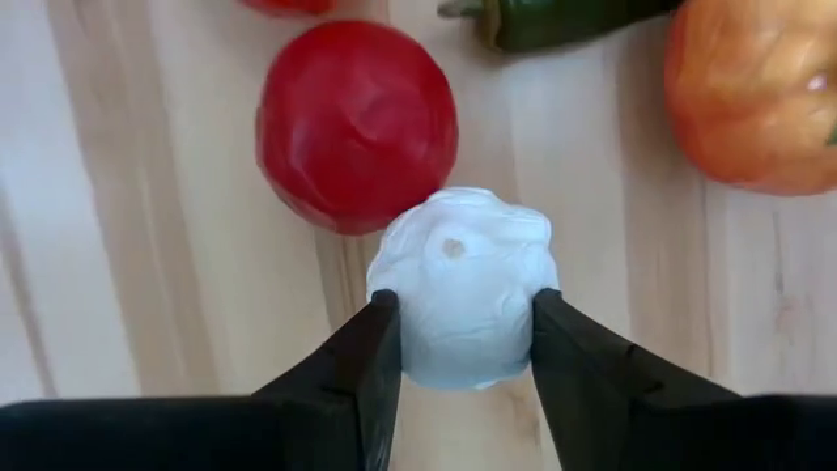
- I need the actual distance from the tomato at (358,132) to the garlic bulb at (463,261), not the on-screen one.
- 48 millimeters
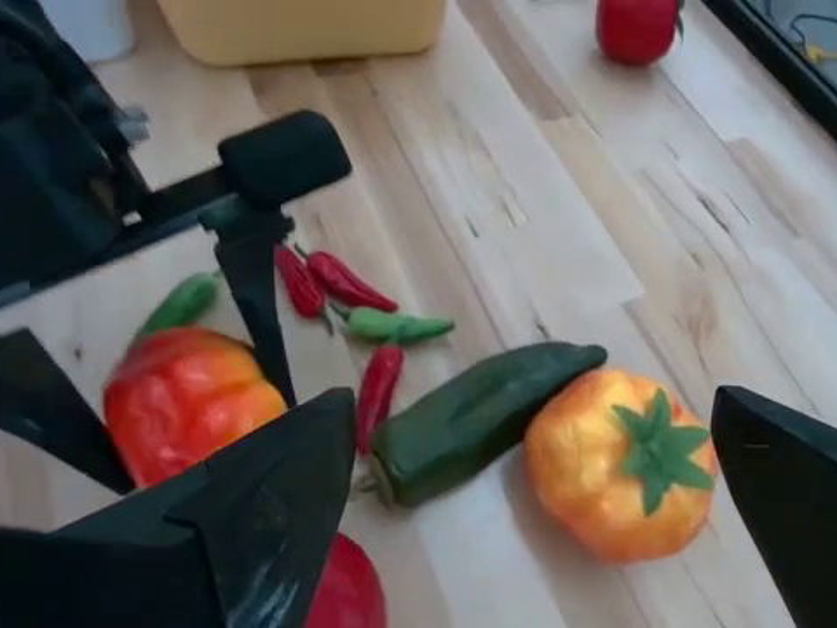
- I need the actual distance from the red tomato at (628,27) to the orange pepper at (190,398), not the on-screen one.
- 384 millimeters
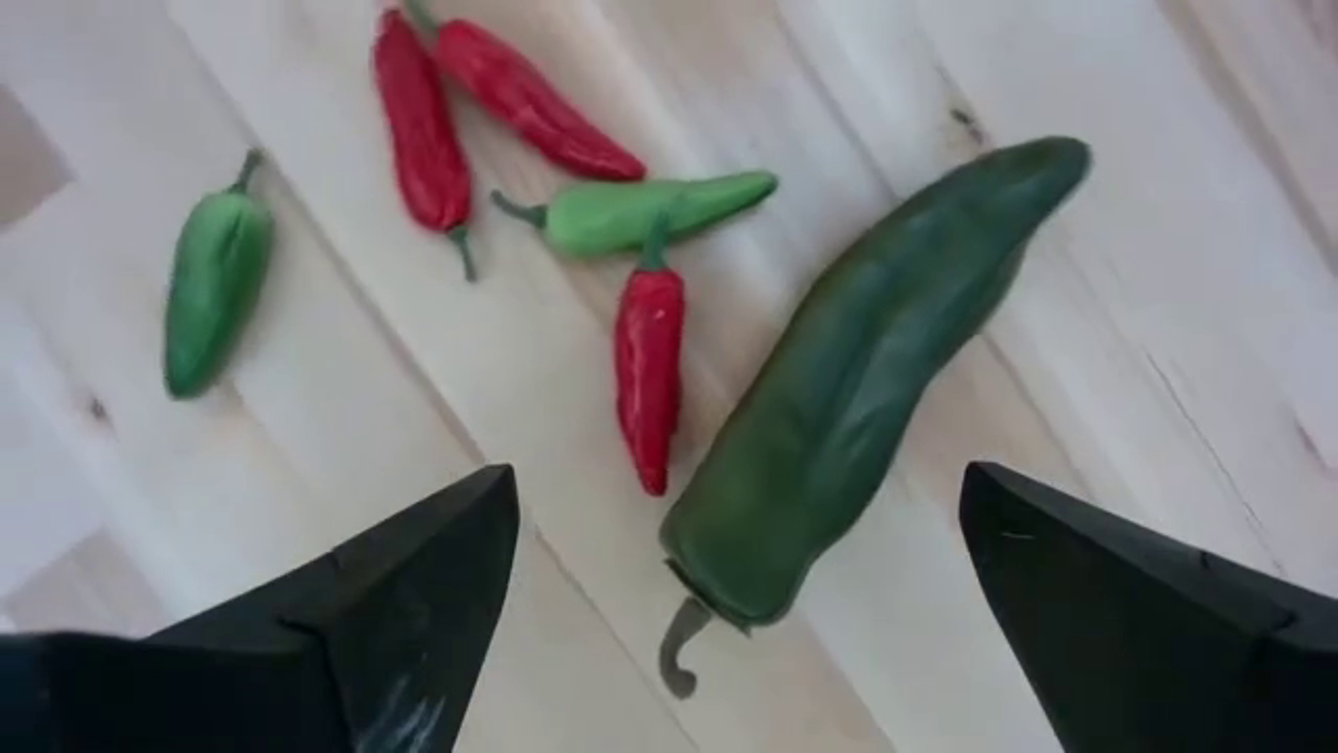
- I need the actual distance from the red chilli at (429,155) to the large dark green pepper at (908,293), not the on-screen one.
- 113 millimeters
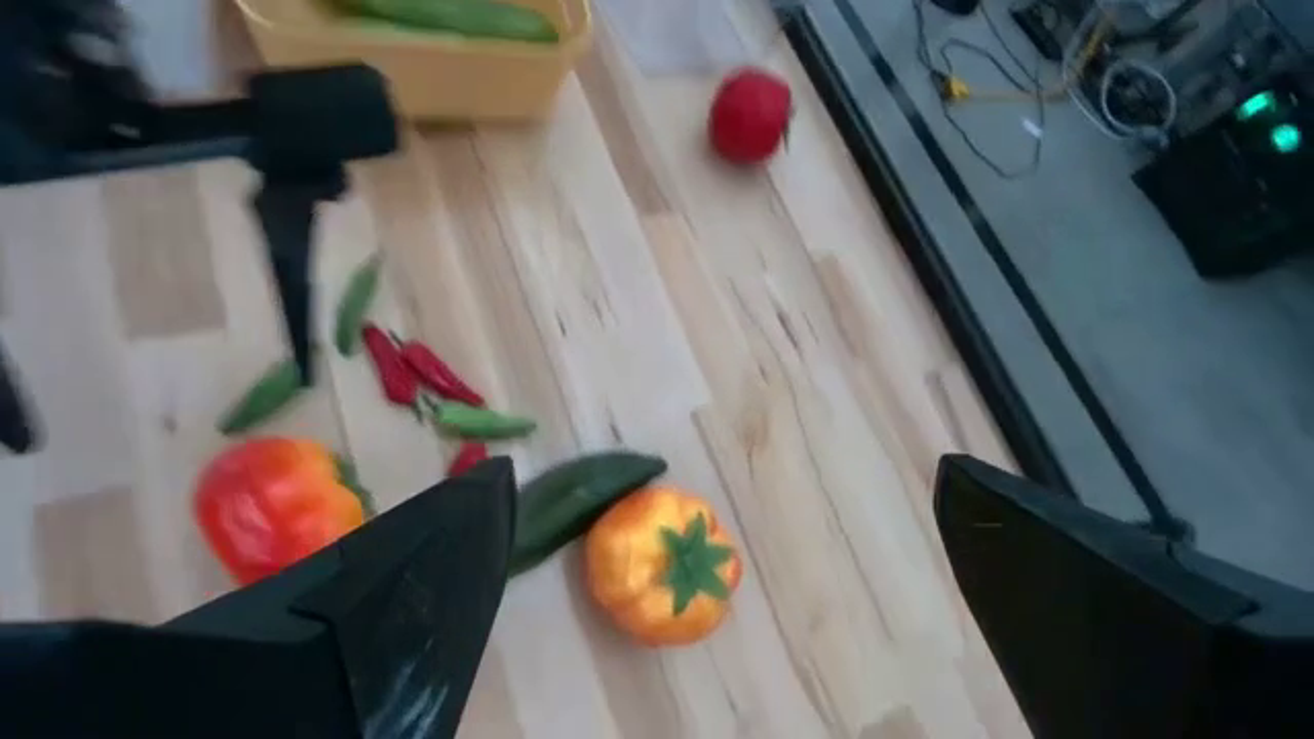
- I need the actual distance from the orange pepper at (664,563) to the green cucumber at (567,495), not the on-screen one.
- 68 millimeters
